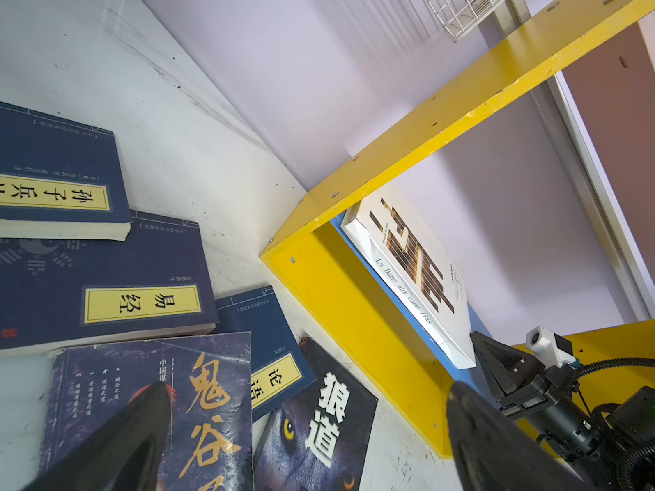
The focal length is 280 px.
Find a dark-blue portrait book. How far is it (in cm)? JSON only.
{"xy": [27, 294], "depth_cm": 21.0}
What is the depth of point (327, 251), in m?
0.515
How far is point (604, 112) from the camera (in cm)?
28.6
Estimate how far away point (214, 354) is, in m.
0.260
